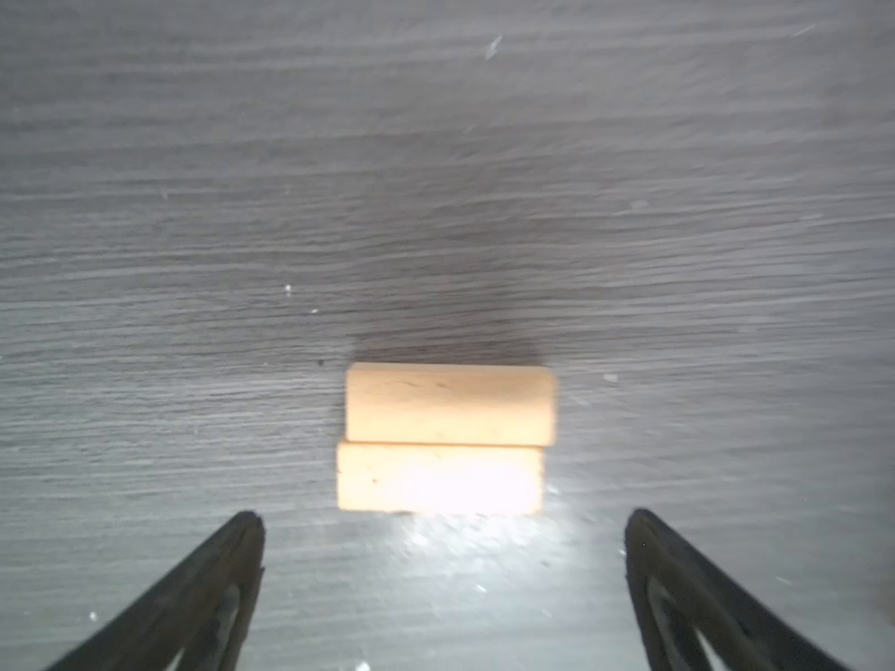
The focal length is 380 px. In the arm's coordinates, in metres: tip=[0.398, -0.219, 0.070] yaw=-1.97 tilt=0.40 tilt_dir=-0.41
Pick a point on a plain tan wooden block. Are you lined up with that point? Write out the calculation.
Plain tan wooden block: at (435, 403)
Where the gripper would land: (432, 466)
Offset right in the picture ≈ 0.002 m
Offset up in the picture ≈ 0.021 m
Picture right, in the arm's axes = (cos(yaw), sin(yaw)) = (cos(-1.97), sin(-1.97)) = (-0.389, -0.921)
Picture up, in the arm's axes = (-sin(yaw), cos(yaw)) = (0.921, -0.389)
Move = offset right * picture right + offset up * picture up = 0.002 * (-0.389, -0.921) + 0.021 * (0.921, -0.389) = (0.019, -0.010) m
Target = tip + move = (0.398, -0.219) + (0.019, -0.010) = (0.417, -0.229) m
Distance to move = sqrt(0.019^2 + (-0.010)^2) = 0.021 m
Lined up (within 0.02 m)? 0.021 >= 0.02, so no
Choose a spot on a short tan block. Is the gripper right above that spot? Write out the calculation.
Short tan block: at (390, 478)
Where the gripper would land: (432, 466)
Offset right in the picture ≈ -0.015 m
Offset up in the picture ≈ -0.004 m
Picture right, in the arm's axes = (cos(yaw), sin(yaw)) = (cos(-1.97), sin(-1.97)) = (-0.389, -0.921)
Picture up, in the arm's axes = (-sin(yaw), cos(yaw)) = (0.921, -0.389)
Move = offset right * picture right + offset up * picture up = -0.015 * (-0.389, -0.921) + (-0.004) * (0.921, -0.389) = (0.002, 0.015) m
Target = tip + move = (0.398, -0.219) + (0.002, 0.015) = (0.400, -0.204) m
Distance to move = sqrt(0.002^2 + 0.015^2) = 0.015 m
Lined up (within 0.02 m)? 0.015 < 0.02, so yes
